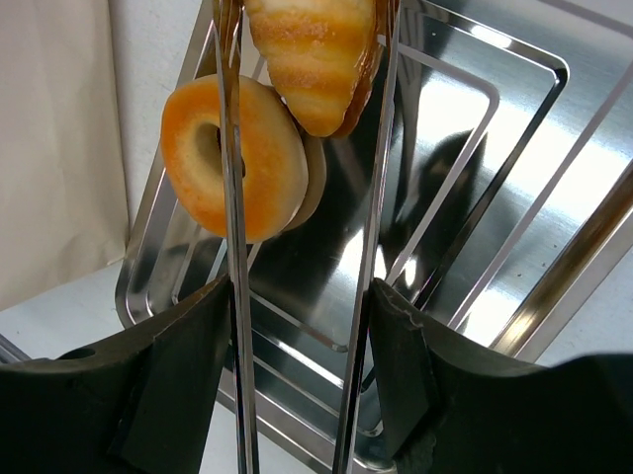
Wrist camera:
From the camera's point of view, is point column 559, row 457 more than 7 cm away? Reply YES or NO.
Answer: NO
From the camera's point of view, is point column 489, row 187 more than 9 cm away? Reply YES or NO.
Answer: YES
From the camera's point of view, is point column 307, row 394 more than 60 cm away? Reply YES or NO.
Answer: NO
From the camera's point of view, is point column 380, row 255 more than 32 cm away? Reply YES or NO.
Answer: NO
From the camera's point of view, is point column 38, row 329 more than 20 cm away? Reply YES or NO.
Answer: YES
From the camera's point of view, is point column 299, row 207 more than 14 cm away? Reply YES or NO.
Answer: YES
